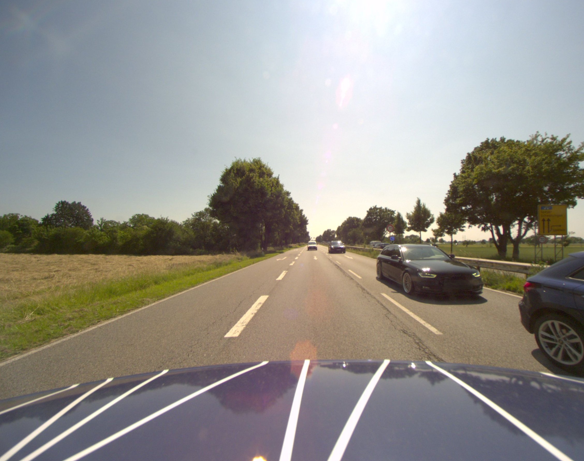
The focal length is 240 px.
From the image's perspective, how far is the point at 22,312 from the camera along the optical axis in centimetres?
587

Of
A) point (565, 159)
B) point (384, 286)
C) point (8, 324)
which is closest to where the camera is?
point (8, 324)

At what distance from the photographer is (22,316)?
5.81 m

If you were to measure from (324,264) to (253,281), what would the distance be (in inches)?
304

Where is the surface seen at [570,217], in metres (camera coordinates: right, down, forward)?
(19.91, -0.94, 15.54)

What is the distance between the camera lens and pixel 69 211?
69555mm

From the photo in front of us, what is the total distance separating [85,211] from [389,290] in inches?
3611

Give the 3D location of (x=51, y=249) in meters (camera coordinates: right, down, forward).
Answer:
(-56.49, 4.69, 59.73)

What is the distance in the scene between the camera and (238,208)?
98.3 feet

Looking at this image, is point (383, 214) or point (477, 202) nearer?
point (477, 202)

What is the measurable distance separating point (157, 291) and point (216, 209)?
2350 centimetres

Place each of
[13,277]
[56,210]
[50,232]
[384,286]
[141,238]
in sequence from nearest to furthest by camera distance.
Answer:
[384,286]
[13,277]
[141,238]
[50,232]
[56,210]

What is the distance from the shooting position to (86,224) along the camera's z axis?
71.6m

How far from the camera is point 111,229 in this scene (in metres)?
57.5

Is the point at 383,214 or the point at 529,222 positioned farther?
the point at 383,214

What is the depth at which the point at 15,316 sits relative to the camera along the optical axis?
5.75 metres

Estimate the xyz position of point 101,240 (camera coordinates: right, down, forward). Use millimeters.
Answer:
(-43815, 2460, 57893)

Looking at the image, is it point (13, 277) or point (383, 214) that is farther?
point (383, 214)

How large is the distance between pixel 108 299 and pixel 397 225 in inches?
2241

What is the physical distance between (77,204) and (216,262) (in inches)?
3089

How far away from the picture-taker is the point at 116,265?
2825 centimetres

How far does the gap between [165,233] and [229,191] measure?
102 feet

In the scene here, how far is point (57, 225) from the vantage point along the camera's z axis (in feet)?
226
